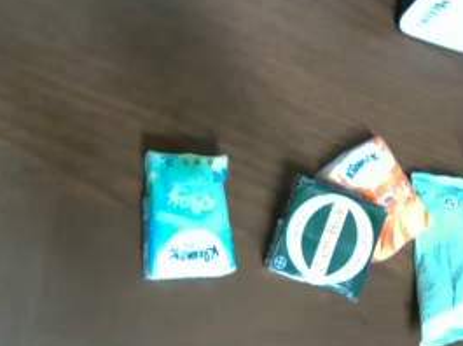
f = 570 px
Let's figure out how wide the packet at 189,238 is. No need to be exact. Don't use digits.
two inches
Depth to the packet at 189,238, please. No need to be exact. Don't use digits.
thirteen inches
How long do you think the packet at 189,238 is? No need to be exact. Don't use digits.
three inches
